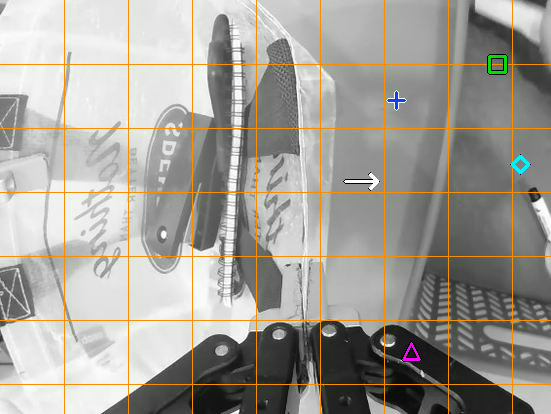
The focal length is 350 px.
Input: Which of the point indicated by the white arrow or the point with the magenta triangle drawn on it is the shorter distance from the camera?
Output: the point with the magenta triangle drawn on it
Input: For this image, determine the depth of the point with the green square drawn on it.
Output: 26.3 centimetres
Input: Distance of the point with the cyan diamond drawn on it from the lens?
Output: 26.6 centimetres
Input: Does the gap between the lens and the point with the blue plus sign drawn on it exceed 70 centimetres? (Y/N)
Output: N
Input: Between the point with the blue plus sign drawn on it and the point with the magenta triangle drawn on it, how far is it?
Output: 26.8 centimetres
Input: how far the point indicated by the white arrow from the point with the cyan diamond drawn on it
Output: 13.9 centimetres
